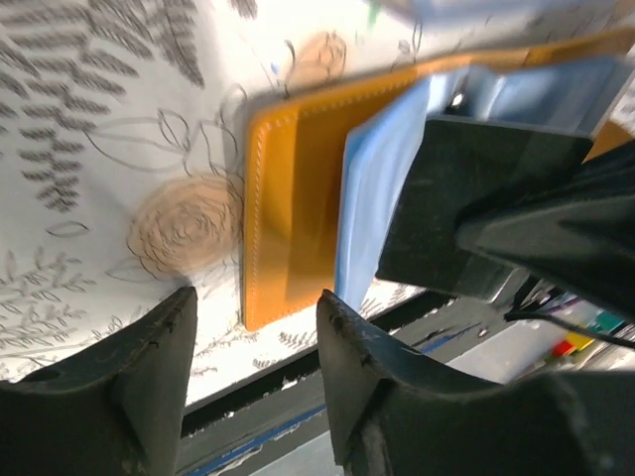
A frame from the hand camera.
### To tow the wallet seen at <300, 129> over to the glossy dark card seen at <481, 163>, which way should the robot drag it, left or right?
(a) right
(b) left
a

### If this photo were rotated 90 degrees counterclockwise, would the glossy dark card seen at <481, 163> be above or below the wallet seen at <300, 129>?
(a) above
(b) below
a

